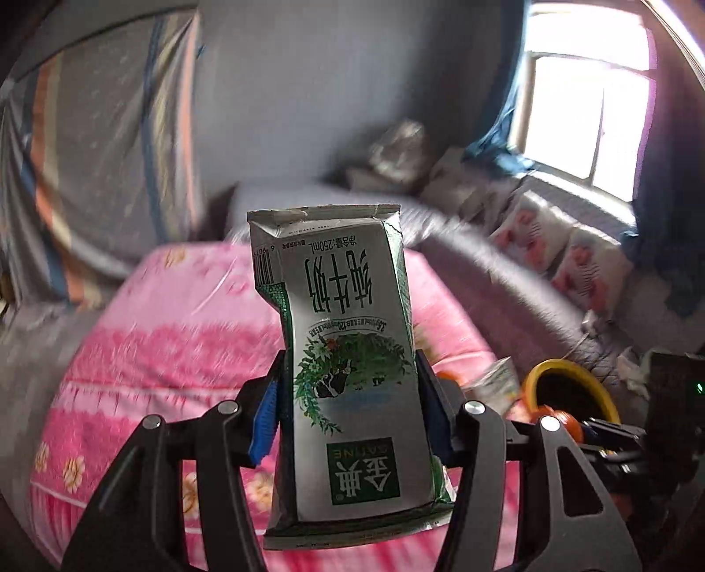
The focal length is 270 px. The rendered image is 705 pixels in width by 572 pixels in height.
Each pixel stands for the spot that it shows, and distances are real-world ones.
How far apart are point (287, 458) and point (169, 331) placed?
0.379 m

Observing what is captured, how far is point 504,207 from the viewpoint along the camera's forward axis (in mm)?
1488

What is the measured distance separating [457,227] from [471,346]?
3.885ft

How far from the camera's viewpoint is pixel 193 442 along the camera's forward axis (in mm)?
62

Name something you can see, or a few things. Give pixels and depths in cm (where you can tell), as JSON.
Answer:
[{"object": "window", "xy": [582, 97]}, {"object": "squashed green-and-white milk carton", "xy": [339, 286], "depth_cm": 11.8}, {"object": "pink quilt", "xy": [176, 352], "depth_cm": 32.4}]

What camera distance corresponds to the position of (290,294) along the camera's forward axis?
12.0 cm

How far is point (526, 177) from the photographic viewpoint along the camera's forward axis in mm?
1401

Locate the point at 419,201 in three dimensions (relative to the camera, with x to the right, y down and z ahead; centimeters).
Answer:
(47.8, -60.6, 185.5)

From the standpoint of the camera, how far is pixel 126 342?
1.011ft

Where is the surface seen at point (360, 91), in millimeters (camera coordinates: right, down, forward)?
(55, -1483, 1686)

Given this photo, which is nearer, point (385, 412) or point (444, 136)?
point (385, 412)

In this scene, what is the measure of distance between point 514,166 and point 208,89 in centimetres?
216.9

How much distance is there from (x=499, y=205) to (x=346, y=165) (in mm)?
1185

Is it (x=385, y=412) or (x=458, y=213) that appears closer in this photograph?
(x=385, y=412)

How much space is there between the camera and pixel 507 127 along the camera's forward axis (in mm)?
1579

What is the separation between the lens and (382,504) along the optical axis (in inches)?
2.94

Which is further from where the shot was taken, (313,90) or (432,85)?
(432,85)

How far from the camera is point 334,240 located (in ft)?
0.412
